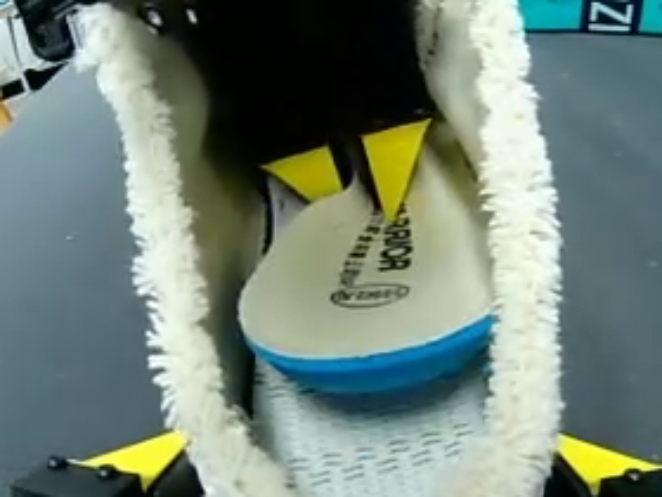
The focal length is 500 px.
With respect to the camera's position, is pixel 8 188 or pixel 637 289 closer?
pixel 637 289

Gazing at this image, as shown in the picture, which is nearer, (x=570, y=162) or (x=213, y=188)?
(x=213, y=188)

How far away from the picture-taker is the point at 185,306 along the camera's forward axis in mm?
82

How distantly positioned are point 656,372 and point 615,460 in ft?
0.156

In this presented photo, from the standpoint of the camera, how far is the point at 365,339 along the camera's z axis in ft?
0.293

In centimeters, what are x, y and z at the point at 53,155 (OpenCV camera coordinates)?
(-17.1, -5.7, 26.8)

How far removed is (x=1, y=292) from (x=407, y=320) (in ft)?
0.573

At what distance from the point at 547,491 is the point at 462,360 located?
3.6 centimetres

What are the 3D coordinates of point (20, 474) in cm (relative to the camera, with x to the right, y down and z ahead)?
(-9.1, 6.5, 11.3)

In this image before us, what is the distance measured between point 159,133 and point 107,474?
6.9 centimetres

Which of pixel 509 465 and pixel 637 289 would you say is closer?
pixel 509 465

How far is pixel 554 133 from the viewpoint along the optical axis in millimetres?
211

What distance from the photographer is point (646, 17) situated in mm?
316

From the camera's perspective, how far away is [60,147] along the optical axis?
27.4cm

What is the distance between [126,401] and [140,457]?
0.042 meters

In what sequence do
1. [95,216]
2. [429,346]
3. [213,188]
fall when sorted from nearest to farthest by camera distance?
[429,346]
[213,188]
[95,216]

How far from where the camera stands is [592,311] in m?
0.133

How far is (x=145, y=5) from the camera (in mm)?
108

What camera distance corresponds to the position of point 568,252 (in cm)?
15.3

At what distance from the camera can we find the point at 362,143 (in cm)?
13.9

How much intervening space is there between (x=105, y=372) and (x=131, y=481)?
72 mm

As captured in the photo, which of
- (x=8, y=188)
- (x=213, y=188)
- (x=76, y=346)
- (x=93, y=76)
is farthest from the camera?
(x=93, y=76)

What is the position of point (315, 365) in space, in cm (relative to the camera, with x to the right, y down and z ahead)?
(-0.3, 2.1, 8.6)
